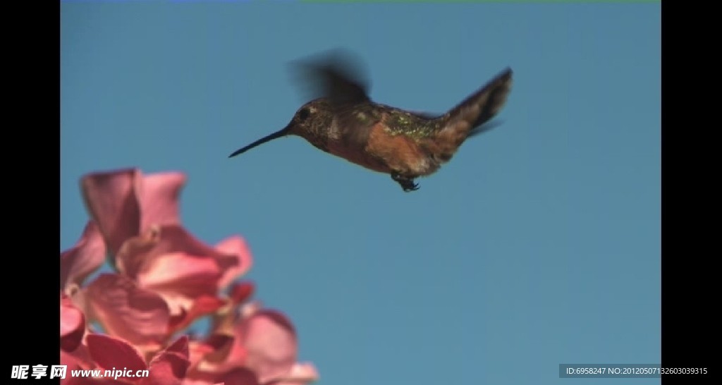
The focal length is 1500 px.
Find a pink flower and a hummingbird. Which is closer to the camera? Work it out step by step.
Pink flower: pixel (158, 237), depth ~ 33.2 cm
Hummingbird: pixel (385, 123), depth ~ 44.9 cm
Depths: 33.2 < 44.9
Closer to the camera: pink flower
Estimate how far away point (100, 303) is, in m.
0.312
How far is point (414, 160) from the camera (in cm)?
44.1
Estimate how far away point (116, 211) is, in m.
0.325
